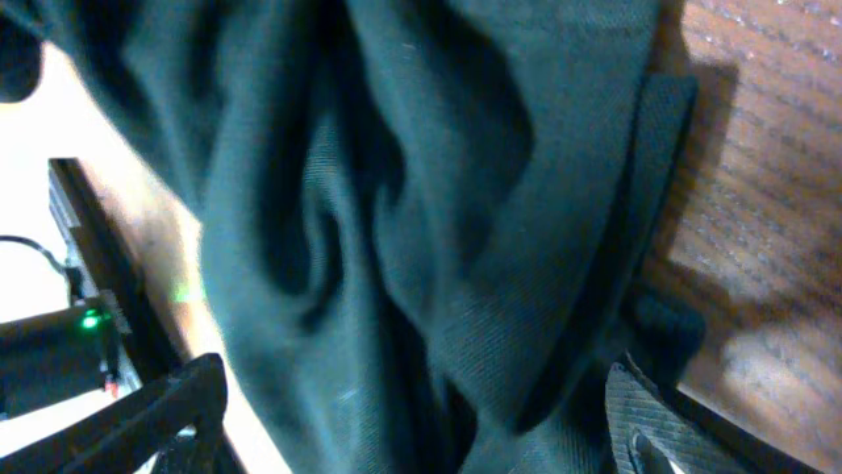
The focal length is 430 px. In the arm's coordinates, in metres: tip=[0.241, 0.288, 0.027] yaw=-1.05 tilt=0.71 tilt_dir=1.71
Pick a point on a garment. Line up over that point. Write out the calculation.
Garment: pixel (413, 228)
Going straight down, the gripper lands at: (502, 334)
Error right in the picture: about -0.017 m
Error up in the picture: about 0.032 m
Picture right, in the arm's axes = (cos(yaw), sin(yaw)) = (cos(-1.05), sin(-1.05)) = (0.498, -0.867)
Picture up, in the arm's axes = (-sin(yaw), cos(yaw)) = (0.867, 0.498)
Move = error right * picture right + error up * picture up = -0.017 * (0.498, -0.867) + 0.032 * (0.867, 0.498) = (0.019, 0.031) m
Goal = tip + move = (0.241, 0.288) + (0.019, 0.031) = (0.260, 0.319) m
Length of the move = sqrt(0.019^2 + 0.031^2) = 0.036 m
Lined up already (within 0.02 m)? 0.036 >= 0.02, so no
